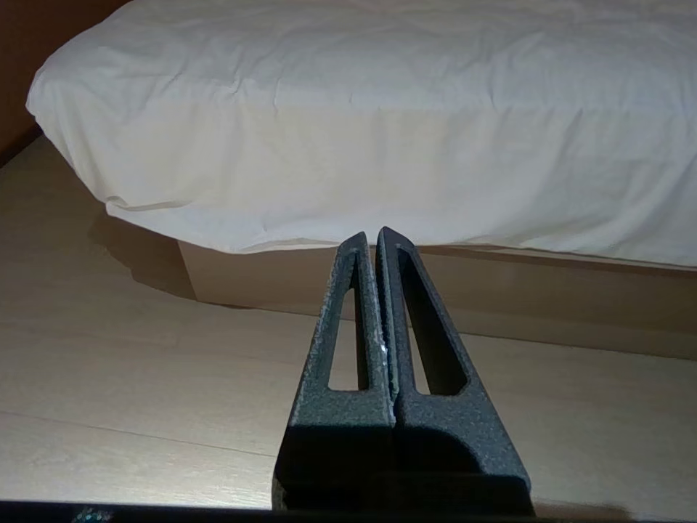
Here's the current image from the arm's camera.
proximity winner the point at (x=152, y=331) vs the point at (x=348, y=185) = The point at (x=348, y=185)
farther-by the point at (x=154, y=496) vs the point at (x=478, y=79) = 127 mm
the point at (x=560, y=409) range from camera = 873 mm
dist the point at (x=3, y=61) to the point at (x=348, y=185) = 1354 mm
